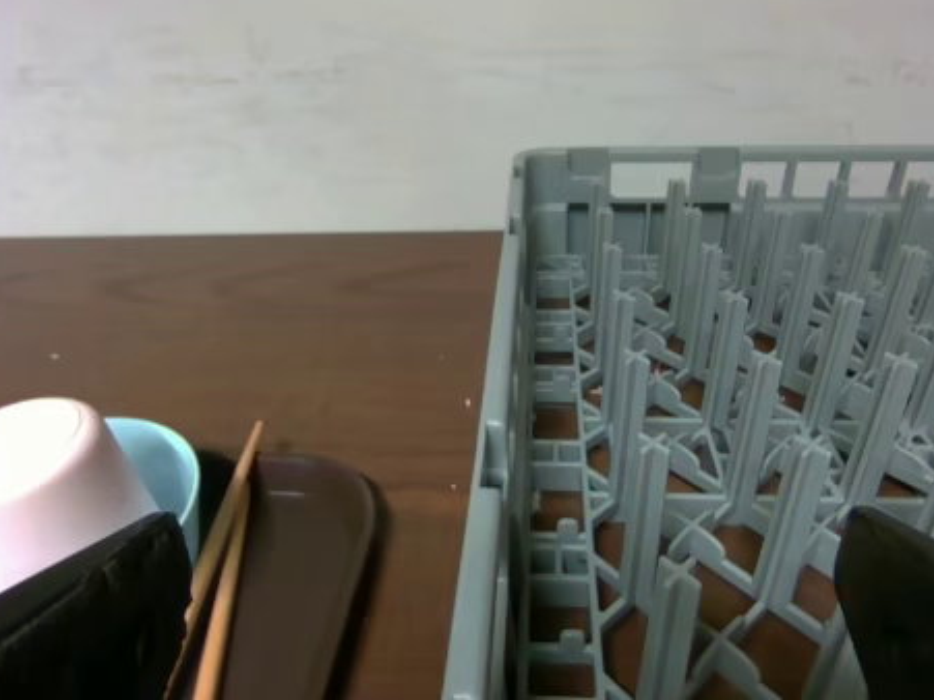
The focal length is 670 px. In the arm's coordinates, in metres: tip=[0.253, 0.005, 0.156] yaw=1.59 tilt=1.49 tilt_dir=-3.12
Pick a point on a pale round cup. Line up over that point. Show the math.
Pale round cup: pixel (32, 481)
Spot straight below the gripper: below the image
Error right in the image ≈ -0.164 m
Error up in the image ≈ 0.106 m
Image right, in the arm's axes = (cos(yaw), sin(yaw)) = (cos(1.59), sin(1.59)) = (-0.019, 1.000)
Image up, in the arm's axes = (-sin(yaw), cos(yaw)) = (-1.000, -0.019)
Move = error right * image right + error up * image up = -0.164 * (-0.019, 1.000) + 0.106 * (-1.000, -0.019) = (-0.103, -0.166) m
Target = tip + move = (0.253, 0.005) + (-0.103, -0.166) = (0.150, -0.161) m
Length of the move = sqrt((-0.103)^2 + (-0.166)^2) = 0.195 m
Lined up to begin with (within 0.02 m)? 0.195 >= 0.02, so no
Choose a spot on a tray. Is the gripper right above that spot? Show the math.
Tray: pixel (831, 330)
Spot straight below the gripper: below the image
Error right in the image ≈ 0.153 m
Error up in the image ≈ 0.211 m
Image right, in the arm's axes = (cos(yaw), sin(yaw)) = (cos(1.59), sin(1.59)) = (-0.019, 1.000)
Image up, in the arm's axes = (-sin(yaw), cos(yaw)) = (-1.000, -0.019)
Move = error right * image right + error up * image up = 0.153 * (-0.019, 1.000) + 0.211 * (-1.000, -0.019) = (-0.214, 0.149) m
Target = tip + move = (0.253, 0.005) + (-0.214, 0.149) = (0.039, 0.154) m
Length of the move = sqrt((-0.214)^2 + 0.149^2) = 0.261 m
Lined up (within 0.02 m)? 0.261 >= 0.02, so no
